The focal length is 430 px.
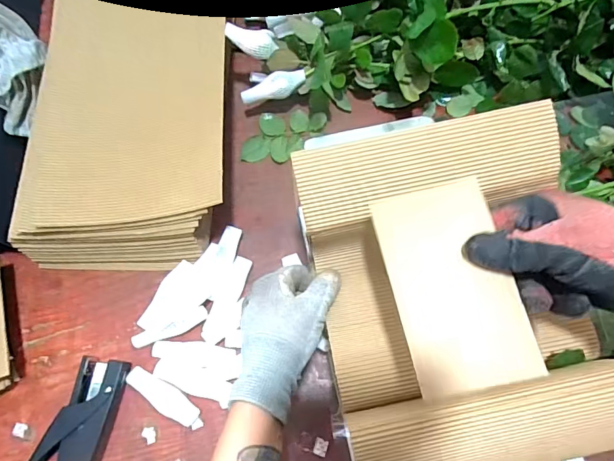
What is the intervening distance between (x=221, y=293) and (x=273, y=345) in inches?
7.35

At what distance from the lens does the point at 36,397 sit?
0.485 meters

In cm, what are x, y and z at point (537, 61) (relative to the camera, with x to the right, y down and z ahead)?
(28.3, -20.7, 52.5)

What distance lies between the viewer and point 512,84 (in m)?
0.561

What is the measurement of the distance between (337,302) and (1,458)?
402 mm

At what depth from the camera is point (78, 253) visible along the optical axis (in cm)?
52.3

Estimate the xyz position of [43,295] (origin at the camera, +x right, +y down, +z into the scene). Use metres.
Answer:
(-0.322, 0.079, 0.522)

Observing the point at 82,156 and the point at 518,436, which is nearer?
the point at 518,436

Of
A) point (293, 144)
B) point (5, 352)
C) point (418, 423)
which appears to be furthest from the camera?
point (293, 144)

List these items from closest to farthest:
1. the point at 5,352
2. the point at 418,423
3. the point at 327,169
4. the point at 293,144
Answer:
the point at 418,423 → the point at 327,169 → the point at 5,352 → the point at 293,144

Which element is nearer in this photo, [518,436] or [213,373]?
[518,436]

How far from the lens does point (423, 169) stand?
0.368 meters

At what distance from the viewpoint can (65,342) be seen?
0.497 m

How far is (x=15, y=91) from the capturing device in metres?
0.537

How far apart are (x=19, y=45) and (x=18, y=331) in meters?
0.347

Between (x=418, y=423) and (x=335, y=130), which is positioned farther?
(x=335, y=130)

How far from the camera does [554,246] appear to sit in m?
0.254

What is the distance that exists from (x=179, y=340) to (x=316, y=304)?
219 millimetres

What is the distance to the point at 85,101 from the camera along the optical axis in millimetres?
503

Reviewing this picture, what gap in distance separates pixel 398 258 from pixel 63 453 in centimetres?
40.4

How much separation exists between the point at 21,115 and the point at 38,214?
168mm

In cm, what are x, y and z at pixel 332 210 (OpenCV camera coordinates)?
(2.1, -1.6, 35.3)

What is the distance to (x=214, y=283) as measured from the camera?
1.632 feet
